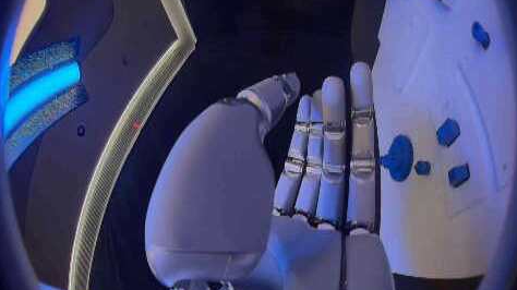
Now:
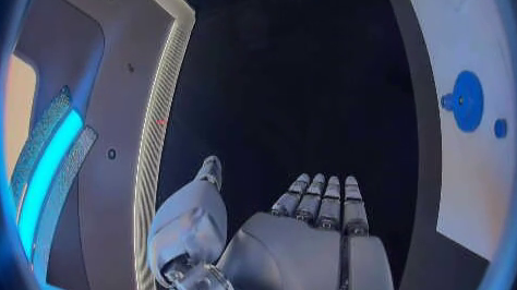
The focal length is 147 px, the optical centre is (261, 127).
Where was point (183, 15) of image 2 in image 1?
[185, 39]
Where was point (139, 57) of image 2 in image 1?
[135, 54]
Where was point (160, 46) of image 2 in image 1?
[157, 55]
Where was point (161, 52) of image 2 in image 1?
[156, 61]
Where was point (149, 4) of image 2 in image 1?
[161, 12]
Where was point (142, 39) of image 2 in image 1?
[144, 40]
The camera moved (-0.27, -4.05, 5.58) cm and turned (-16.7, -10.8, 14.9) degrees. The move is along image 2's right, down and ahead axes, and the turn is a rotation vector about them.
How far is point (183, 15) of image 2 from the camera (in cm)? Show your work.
Match in image 1: (185, 39)
Lens distortion: too large to triangulate
Depth: about 125.1 cm
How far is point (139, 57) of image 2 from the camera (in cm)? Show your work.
Match in image 1: (135, 54)
Lens distortion: too large to triangulate
Depth: about 101.5 cm
